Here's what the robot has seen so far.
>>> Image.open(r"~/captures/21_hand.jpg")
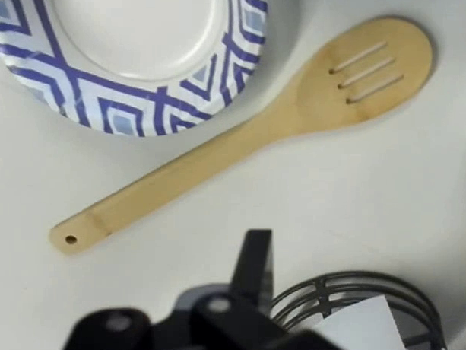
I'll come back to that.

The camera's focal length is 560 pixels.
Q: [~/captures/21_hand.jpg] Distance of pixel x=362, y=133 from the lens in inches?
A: 14.7 in
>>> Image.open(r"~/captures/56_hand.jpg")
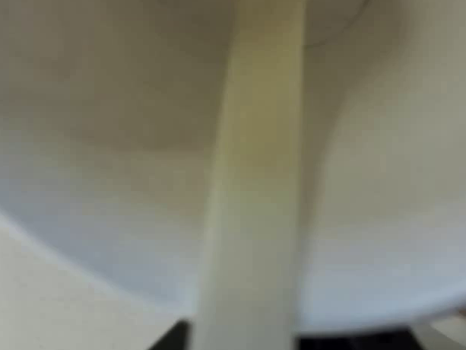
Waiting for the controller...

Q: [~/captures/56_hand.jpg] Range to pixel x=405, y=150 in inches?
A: 3.3 in
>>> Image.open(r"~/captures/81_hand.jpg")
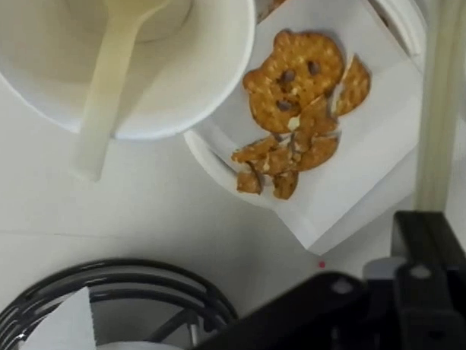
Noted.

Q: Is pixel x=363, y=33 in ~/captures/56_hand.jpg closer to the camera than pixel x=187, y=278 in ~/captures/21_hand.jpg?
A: yes
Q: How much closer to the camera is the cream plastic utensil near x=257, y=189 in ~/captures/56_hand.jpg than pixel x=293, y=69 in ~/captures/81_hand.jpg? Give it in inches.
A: 9.2 in
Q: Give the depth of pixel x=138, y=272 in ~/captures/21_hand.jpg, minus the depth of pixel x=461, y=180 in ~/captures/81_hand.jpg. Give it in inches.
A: 2.8 in
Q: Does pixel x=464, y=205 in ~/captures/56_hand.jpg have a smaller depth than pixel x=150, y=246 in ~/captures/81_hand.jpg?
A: yes
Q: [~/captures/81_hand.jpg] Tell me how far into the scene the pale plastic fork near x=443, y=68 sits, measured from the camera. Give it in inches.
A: 6.0 in
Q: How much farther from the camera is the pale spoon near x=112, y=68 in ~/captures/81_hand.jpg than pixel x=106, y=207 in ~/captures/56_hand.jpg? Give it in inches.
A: 6.3 in
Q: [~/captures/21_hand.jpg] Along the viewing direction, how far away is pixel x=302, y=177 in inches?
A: 15.5 in
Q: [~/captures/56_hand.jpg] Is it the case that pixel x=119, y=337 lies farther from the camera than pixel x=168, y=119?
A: yes
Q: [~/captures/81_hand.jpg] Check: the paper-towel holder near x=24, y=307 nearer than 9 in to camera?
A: no
